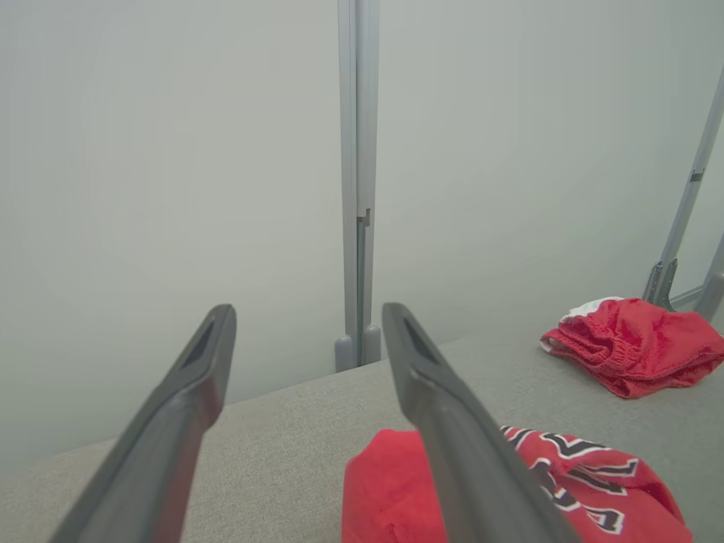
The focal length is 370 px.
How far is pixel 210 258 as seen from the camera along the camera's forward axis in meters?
0.576

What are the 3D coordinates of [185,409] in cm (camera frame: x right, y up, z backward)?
(-3.3, -2.6, -6.8)

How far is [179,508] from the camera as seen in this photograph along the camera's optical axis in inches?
2.41

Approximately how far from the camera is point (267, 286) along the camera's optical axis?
641 mm

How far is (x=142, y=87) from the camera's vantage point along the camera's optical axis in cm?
45.3

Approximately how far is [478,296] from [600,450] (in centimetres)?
68.3

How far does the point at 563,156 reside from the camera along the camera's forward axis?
0.850 m

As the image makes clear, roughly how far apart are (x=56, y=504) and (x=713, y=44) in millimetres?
1492

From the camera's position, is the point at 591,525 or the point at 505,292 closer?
the point at 591,525

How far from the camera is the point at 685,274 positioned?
1174mm

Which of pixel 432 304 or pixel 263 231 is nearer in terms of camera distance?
pixel 263 231

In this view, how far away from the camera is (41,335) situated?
1.625 feet

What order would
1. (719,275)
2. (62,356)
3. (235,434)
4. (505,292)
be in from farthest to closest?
(719,275) > (505,292) > (62,356) > (235,434)

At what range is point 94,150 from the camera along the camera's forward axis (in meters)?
0.450

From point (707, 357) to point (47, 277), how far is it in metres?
0.819

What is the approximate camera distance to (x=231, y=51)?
0.489 metres

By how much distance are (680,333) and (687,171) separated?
88.2 cm

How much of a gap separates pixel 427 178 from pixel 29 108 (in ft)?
2.037

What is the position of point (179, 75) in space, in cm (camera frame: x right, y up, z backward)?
(-24.4, 26.6, -46.9)

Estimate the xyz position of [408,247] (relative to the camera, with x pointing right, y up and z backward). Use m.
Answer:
(0.091, 0.046, -0.762)

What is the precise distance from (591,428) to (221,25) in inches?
25.08

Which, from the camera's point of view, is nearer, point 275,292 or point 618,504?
point 618,504

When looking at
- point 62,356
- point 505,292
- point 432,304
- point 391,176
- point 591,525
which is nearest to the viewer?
point 591,525
